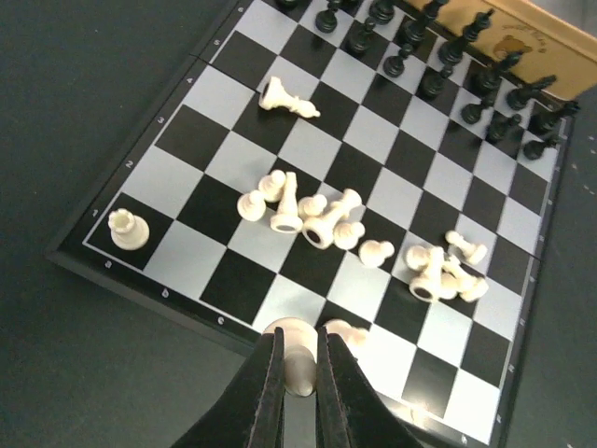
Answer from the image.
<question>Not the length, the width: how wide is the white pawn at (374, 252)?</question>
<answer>0.015 m</answer>
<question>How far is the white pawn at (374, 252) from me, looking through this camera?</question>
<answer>0.214 m</answer>
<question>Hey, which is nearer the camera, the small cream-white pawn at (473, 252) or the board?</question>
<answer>The board</answer>
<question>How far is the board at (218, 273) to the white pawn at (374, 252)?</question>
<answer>0.089 m</answer>
